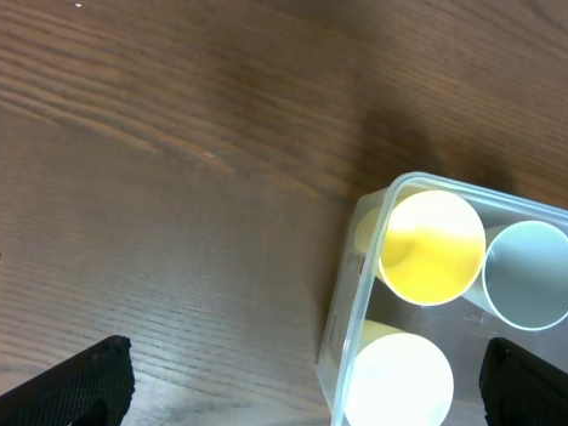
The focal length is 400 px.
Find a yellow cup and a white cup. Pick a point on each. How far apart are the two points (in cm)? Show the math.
Yellow cup: pixel (432, 259), depth ≈ 31.4 cm
White cup: pixel (526, 289), depth ≈ 31.0 cm
Gap across the image ≈ 7.7 cm
Depth gap = 31.4 − 31.0 = 0.4 cm
Total distance = √(gap across the image² + depth gap²) = √(7.7² + 0.4²) = 7.7 cm
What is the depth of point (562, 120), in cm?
37.9
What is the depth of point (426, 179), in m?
0.26
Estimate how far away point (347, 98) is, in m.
0.34
